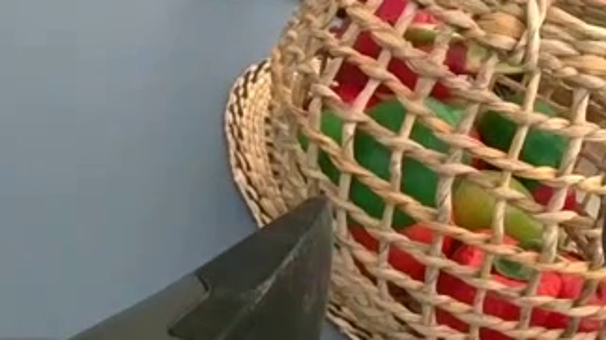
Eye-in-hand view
Where along the depth axis is the point at (410,307), counting from the camera?
32.5 cm.
Along the viewing direction, how far away is the point at (187,251)?
35.7 cm.
I'm trying to figure out how much farther back the point at (139,191) is than the point at (373,208). Any idea?
6.6 cm.
camera to the point at (6,208) distance pls
32.2 cm.
Measure how far the point at (369,47) and the point at (187,251) are from each other.
15.4 cm.
Could you estimate how far the point at (369,47) is from the camera?
29.6 cm.
